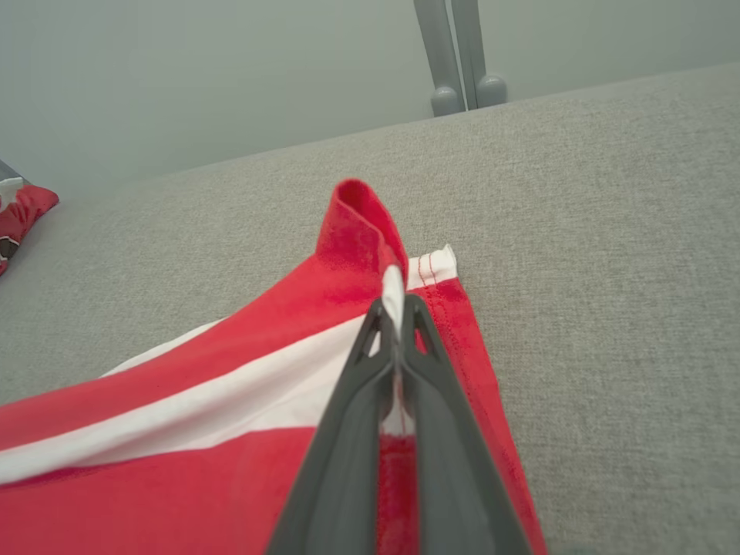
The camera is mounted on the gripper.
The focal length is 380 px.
Input: Where along the depth axis is the cloth at [122, 447], counting from the camera?
Output: 177 millimetres
Input: Which would the camera see as farther away: the post at [457, 54] or the point at [189, 233]?
Output: The post at [457, 54]
Input: Give the 3D distance separating the post at [457, 54] and the point at [609, 422].
Output: 522 millimetres
